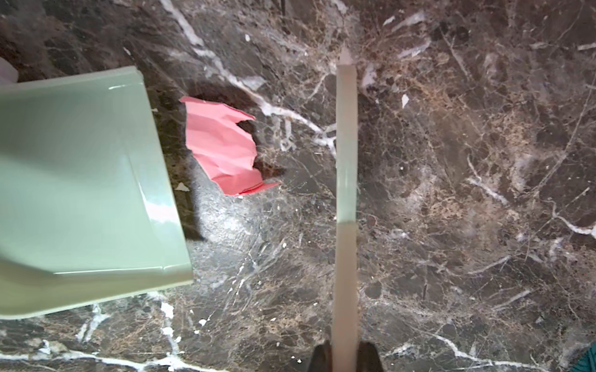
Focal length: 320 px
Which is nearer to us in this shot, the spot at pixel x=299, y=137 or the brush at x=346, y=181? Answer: The brush at x=346, y=181
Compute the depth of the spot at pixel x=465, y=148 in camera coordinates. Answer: ~9.1 in
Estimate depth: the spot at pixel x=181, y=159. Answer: ~8.8 in
